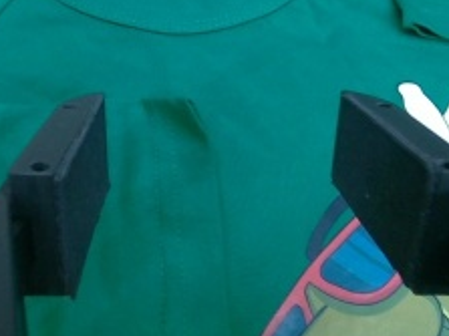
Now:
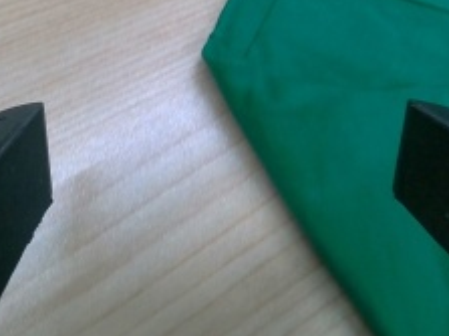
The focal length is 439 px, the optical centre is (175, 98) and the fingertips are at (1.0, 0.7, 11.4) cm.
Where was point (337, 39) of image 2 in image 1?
[38, 62]
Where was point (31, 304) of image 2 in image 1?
out of view
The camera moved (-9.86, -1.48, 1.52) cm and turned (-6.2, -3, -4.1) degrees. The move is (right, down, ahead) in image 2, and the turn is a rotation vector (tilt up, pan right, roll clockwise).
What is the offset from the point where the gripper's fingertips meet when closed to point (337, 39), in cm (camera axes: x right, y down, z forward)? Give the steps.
In image 1: (38, 62)
Lens distortion: small
Without the rotation = (38, 62) rotated by (6.2, 3, 4.1) degrees = (65, 6)
Shift in x = 65 − 337 = -272 px
Pixels from centre = 65 − 175 = -110 px
Depth = (focal length × move right − pixels from centre × move ahead) / shift = (439 × (-9.86) − (-110) × 1.52) / (-272) = (-4328.54 − (-167.2)) / (-272) = -4161.34 / (-272) = 15.3 cm
Right of the camera = (x − centre x) × depth / focal length = (337 − 175) × 15.3 / 439 = 5.6 cm
Down from the camera = (y − centre y) × depth / focal length = (39 − 98) × 15.3 / 439 = -2.1 cm
Offset = (right, down, depth) − fingertips = (5.6, -2.1, 15.3) − (1.0, 0.7, 11.4) = (4.6, -2.8, 3.9) cm
Between the fingers? no
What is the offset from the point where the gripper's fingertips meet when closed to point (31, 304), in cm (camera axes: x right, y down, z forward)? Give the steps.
In image 1: out of view, so can't triangulate
Estimated depth ≈ 12.2 cm
Right of the camera = (x − centre x) × depth / focal length = (31 − 175) × 12.2 / 439 = -4.0 cm
Down from the camera = (y − centre y) × depth / focal length = (304 − 98) × 12.2 / 439 = 5.7 cm
Offset = (right, down, depth) − fingertips = (-4.0, 5.7, 12.2) − (1.0, 0.7, 11.4) = (-5.0, 5.0, 0.8) cm
Between the fingers? no
